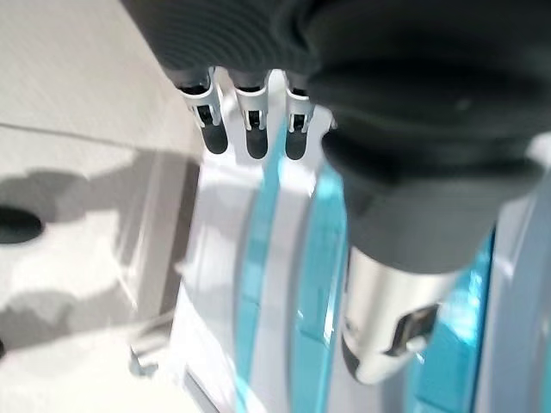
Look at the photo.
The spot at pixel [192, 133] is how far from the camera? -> ~69.1 cm
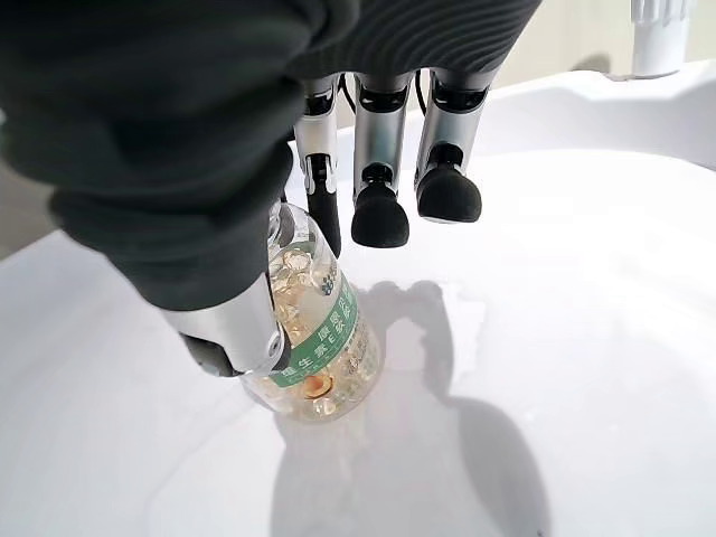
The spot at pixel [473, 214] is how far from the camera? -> ~10.8 cm
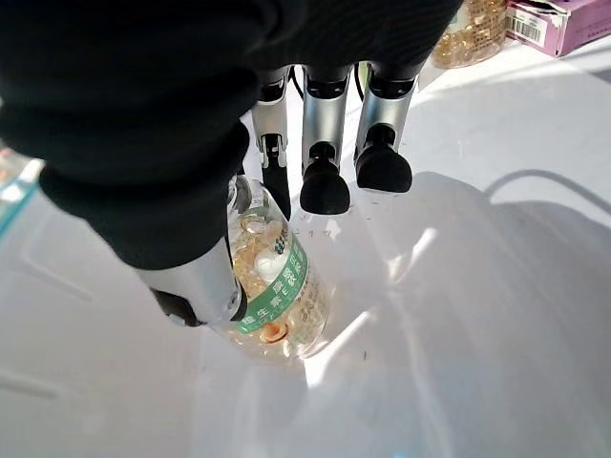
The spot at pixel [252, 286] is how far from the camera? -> ~11.8 cm
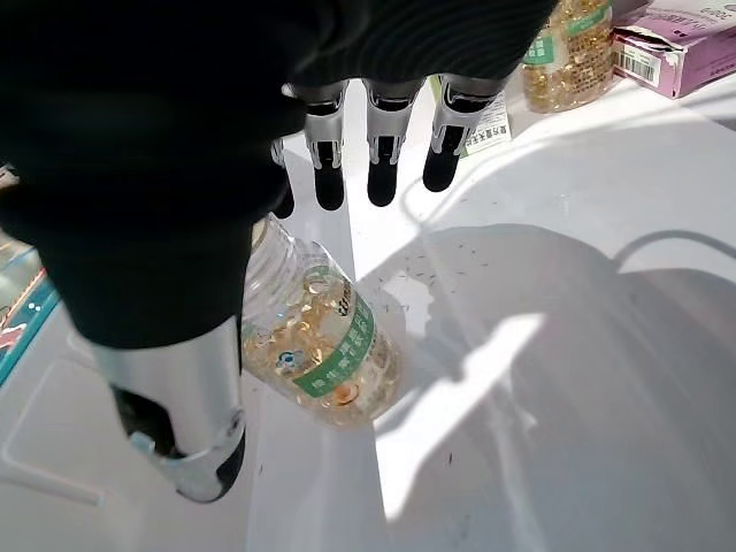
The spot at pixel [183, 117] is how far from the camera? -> ~4.7 cm
